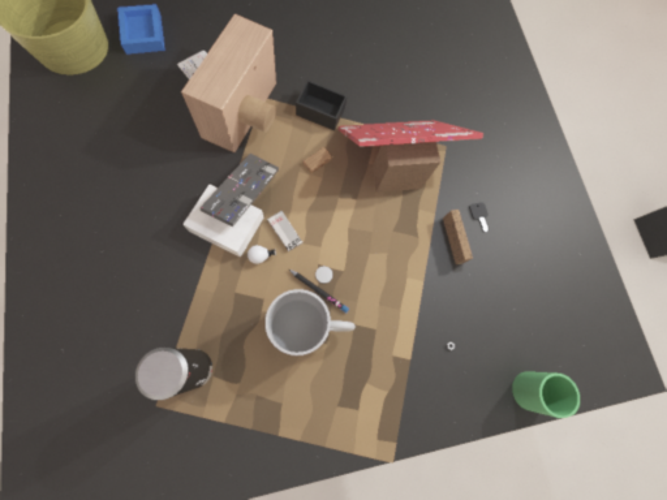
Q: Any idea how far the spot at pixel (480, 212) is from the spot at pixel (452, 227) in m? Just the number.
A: 0.072
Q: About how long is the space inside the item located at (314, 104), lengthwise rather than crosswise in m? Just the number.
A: 0.067
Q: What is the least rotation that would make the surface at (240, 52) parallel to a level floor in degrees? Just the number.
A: 0
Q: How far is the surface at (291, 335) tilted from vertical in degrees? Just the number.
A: 90
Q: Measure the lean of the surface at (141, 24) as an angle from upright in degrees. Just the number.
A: 90
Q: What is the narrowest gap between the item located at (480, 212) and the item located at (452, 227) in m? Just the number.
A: 0.038
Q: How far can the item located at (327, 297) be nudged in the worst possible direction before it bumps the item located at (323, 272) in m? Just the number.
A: 0.008
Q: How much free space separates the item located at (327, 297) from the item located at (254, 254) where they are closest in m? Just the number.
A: 0.027
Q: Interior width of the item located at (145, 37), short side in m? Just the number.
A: 0.046
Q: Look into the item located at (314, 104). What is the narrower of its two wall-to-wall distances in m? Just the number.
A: 0.044
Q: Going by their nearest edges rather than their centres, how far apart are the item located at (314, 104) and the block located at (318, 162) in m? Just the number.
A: 0.042
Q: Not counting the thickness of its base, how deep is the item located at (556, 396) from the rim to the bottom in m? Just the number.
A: 0.059
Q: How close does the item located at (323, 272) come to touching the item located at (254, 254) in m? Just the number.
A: 0.066
